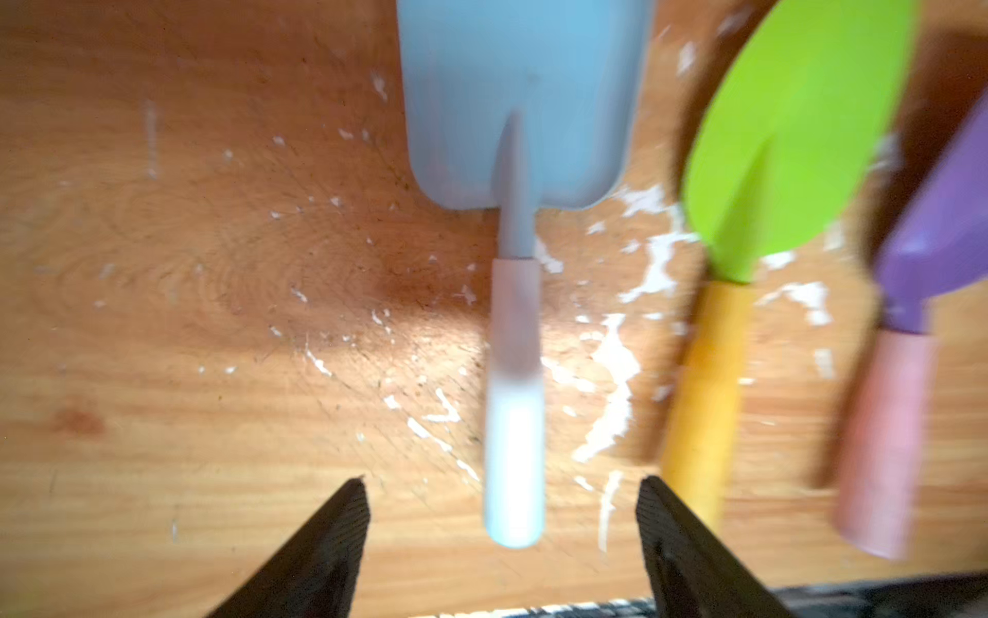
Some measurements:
- Please find the distance between the green shovel located at (792, 139) and the gripper's fingertips. Measure in centimetres.
- 16 cm away.
- Please find the distance between the blue shovel located at (515, 299) and the gripper's fingertips. Measure in centimetres.
- 6 cm away.
